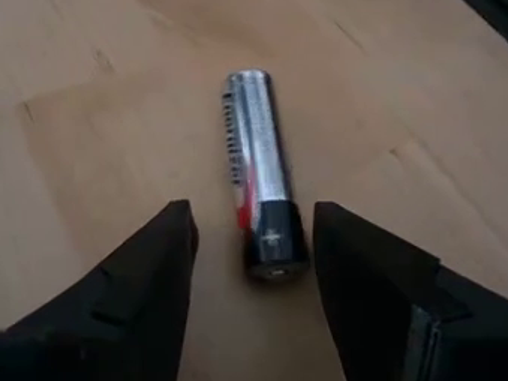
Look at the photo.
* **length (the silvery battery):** 5.1 cm
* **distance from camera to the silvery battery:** 10.9 cm
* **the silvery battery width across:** 1.2 cm
